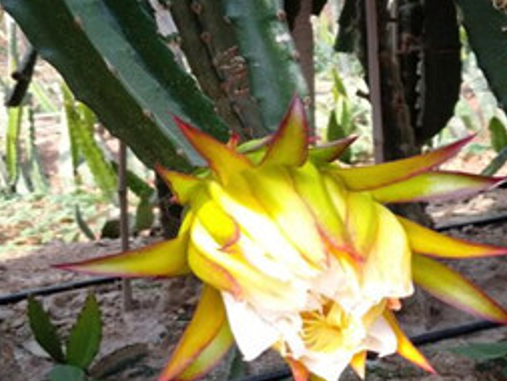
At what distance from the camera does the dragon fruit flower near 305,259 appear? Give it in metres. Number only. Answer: 0.695
